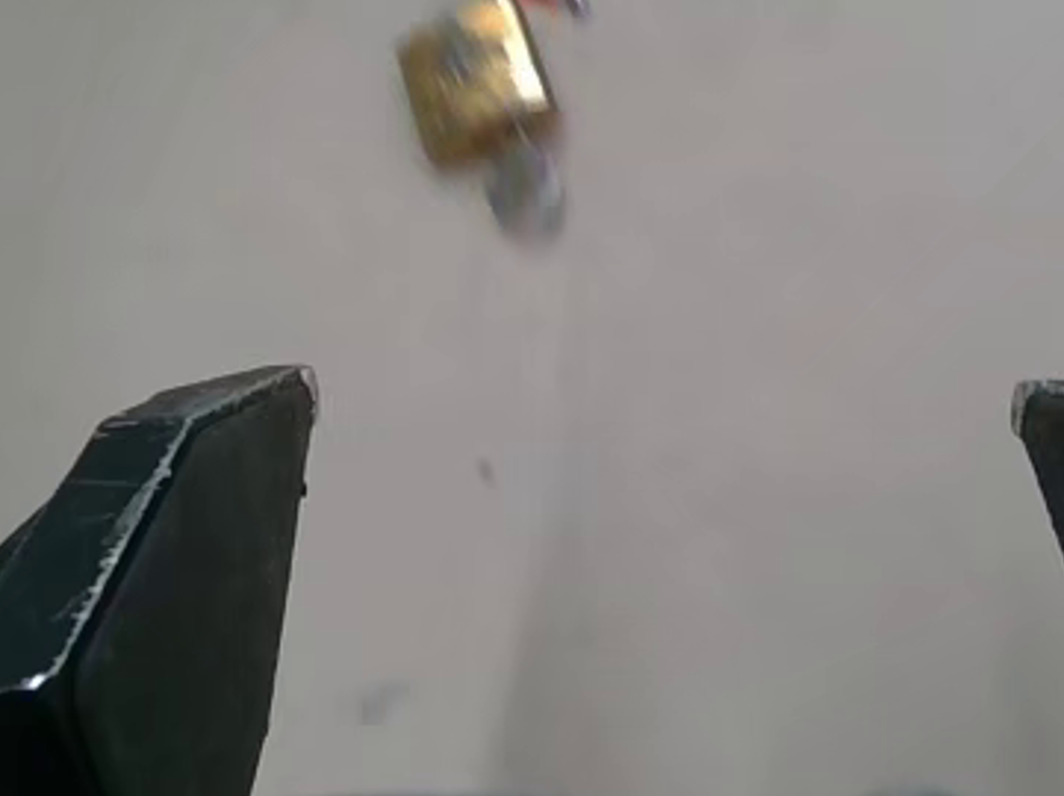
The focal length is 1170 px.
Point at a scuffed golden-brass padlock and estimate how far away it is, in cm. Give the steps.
Location: (484, 104)
Endpoints: (398, 56), (544, 76)
Size in the image = √((544 - 398)² + (76 - 56)²) = 147 px
Real size ≈ 2.7 cm
Distance = focal length · real size / size in the image = 1170 · 2.7 / 147 = 21.5 cm
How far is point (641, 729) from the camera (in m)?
0.16
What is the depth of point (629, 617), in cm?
16.8
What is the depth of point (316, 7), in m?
0.21
